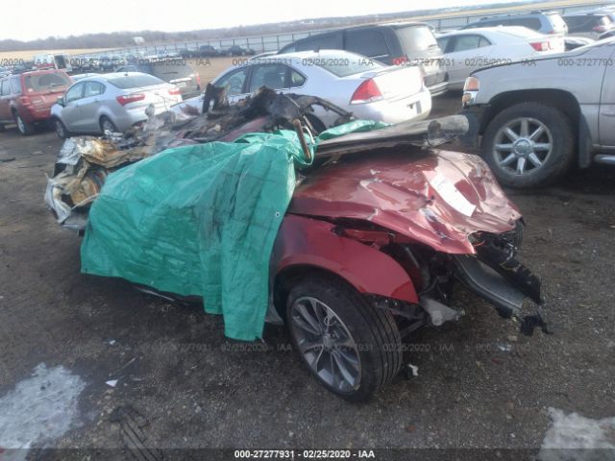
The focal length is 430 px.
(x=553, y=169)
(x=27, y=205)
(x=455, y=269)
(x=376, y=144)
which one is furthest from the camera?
(x=27, y=205)

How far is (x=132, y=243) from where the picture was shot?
318cm

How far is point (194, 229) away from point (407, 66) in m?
5.04

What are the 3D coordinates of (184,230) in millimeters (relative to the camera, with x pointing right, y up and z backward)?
(-817, 3, -2867)

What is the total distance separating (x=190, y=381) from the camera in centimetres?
279

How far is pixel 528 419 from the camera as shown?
227 centimetres

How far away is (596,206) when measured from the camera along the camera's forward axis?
451 cm

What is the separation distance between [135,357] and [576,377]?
2825 millimetres

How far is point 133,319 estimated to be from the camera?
351cm

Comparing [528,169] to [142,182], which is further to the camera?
[528,169]

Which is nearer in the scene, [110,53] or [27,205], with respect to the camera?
[27,205]

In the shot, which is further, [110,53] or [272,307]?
[110,53]

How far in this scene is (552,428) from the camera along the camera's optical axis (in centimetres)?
221

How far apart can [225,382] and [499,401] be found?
162cm

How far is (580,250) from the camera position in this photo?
373cm

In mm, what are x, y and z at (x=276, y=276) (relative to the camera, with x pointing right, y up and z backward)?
(-185, -270, -2564)

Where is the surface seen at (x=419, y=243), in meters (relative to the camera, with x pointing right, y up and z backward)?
(0.59, -0.07, -2.29)

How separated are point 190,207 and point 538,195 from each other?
3974 mm

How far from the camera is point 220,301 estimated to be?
282 centimetres

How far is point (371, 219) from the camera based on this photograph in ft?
7.12

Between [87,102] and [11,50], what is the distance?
276ft

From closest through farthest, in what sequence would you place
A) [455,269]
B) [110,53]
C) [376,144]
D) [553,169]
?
[455,269] < [376,144] < [553,169] < [110,53]

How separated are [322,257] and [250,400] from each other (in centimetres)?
102
